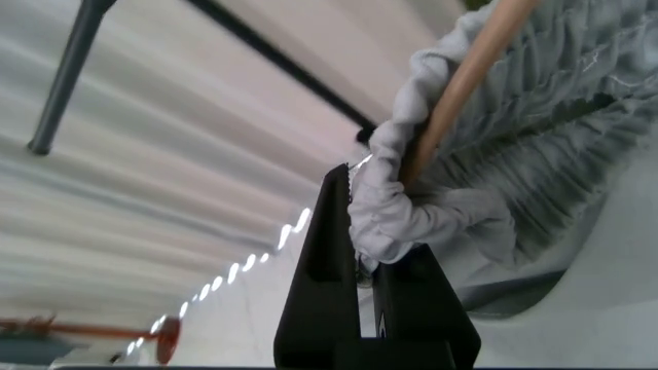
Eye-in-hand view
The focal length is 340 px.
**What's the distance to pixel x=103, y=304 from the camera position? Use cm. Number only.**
217.7

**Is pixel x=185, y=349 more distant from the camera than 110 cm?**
Yep

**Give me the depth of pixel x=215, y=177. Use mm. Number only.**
1493

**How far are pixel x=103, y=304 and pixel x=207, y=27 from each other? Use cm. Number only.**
205.6

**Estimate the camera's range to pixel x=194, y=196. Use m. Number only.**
1.568

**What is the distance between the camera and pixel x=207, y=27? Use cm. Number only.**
99.7

